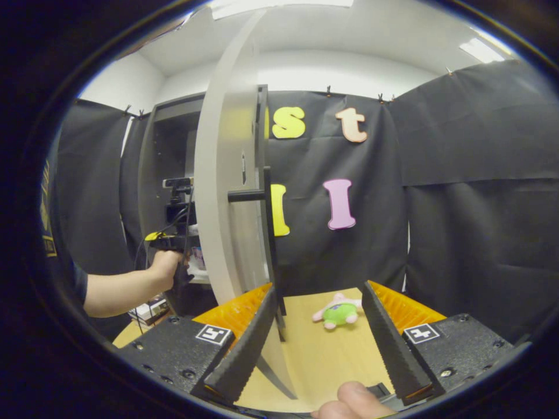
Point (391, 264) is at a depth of 92.0 centimeters.
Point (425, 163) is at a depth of 74.6 centimeters.
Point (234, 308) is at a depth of 10.7 centimeters.
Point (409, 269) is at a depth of 88.9 centimeters.
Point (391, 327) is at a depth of 6.5 centimeters.
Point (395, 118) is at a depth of 90.9 centimeters.
